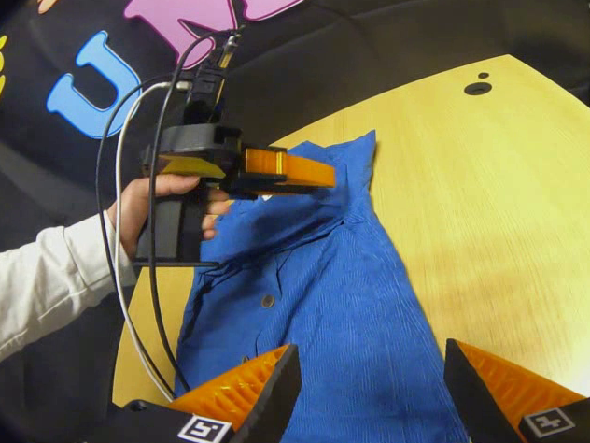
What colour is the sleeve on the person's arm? White
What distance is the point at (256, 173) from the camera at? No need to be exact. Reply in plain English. The point at (256, 173) appears at a camera distance of 278 mm.
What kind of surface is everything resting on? It is a light, yellowish wood-look table.
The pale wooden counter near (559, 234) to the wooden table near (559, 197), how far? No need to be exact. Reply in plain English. In the real scene, the pale wooden counter near (559, 234) and the wooden table near (559, 197) are separated by 53 mm, point to point.
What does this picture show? A person's hand holds a black and orange gripper device over a blue garment laid on a table, with another gripper's orange fingers at the bottom of the view.
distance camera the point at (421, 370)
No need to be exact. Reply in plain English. From the viewpoint of this photo, the point at (421, 370) is 214 mm away.
